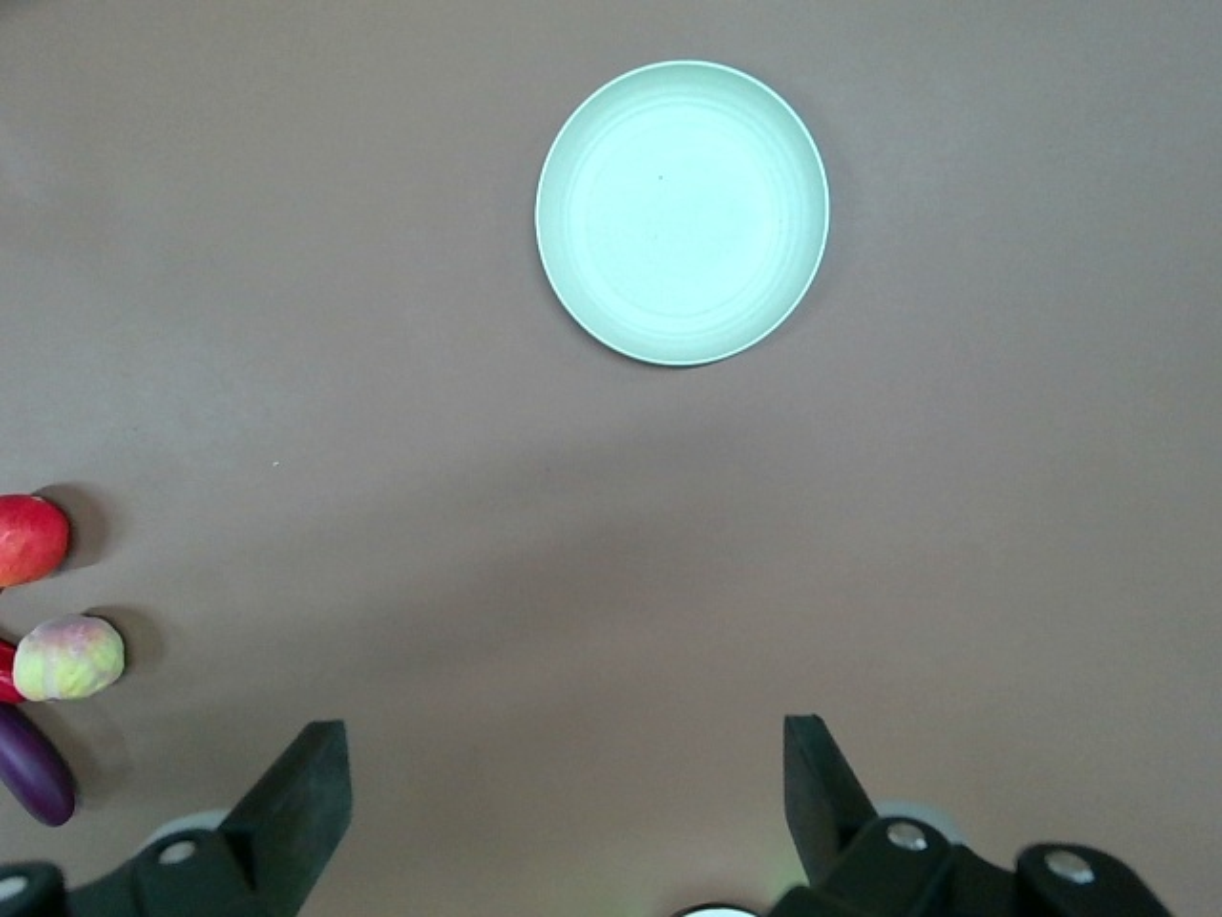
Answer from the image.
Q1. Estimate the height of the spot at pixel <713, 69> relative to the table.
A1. It's 0.020 m up.

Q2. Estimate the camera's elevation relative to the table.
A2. The camera is at 0.611 m.

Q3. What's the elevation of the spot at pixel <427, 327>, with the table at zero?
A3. Its height is 0.000 m.

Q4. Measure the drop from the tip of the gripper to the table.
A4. The drop is 0.461 m.

